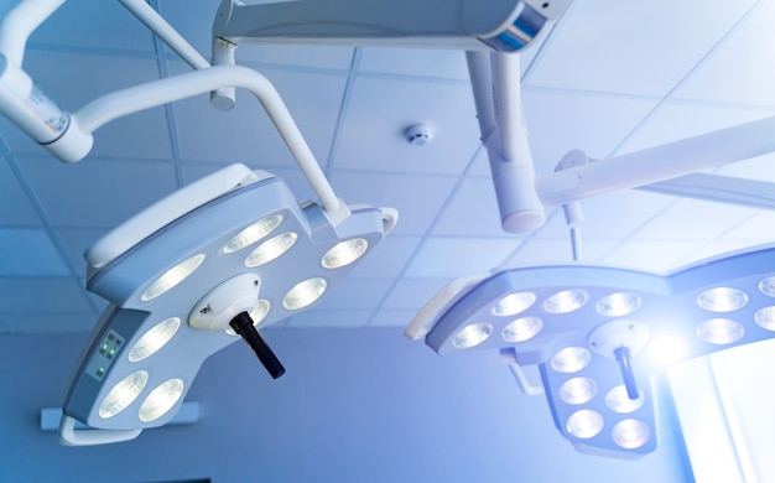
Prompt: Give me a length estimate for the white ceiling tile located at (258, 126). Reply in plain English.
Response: Around 22.4 inches long.

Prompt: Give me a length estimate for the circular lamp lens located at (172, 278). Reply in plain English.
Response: Roughly 4.3 inches at its longest.

